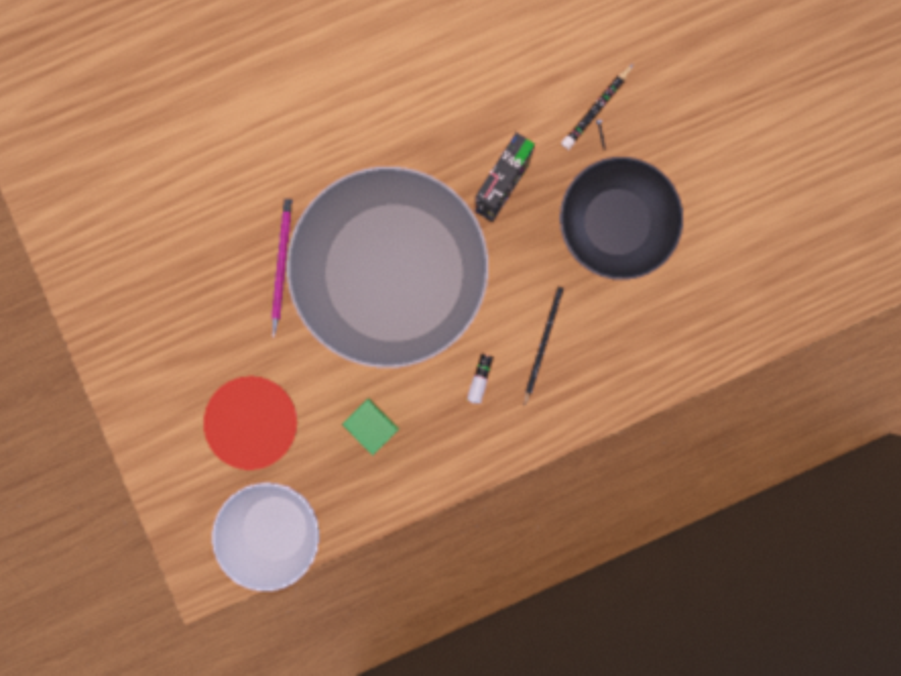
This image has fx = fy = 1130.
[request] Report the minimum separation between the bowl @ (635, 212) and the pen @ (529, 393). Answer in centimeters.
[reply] About 3.5 cm
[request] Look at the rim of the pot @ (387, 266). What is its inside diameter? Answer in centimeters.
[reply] About 18.8 cm
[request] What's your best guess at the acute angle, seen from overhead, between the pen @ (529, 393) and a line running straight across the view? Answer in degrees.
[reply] About 73 degrees
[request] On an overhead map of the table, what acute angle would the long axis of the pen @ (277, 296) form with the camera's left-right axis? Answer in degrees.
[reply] About 85 degrees
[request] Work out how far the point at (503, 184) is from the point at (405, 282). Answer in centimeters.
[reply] About 17.7 cm
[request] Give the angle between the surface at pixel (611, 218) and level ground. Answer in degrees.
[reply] About 0 degrees
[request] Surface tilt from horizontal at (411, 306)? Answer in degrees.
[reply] About 0 degrees
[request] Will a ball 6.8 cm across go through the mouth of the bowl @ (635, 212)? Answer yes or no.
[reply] Yes
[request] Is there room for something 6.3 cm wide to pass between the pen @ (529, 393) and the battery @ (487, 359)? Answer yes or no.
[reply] No
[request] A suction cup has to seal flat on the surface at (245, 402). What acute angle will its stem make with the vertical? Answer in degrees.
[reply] About 0 degrees
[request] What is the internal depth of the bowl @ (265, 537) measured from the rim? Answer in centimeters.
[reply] About 5.1 cm
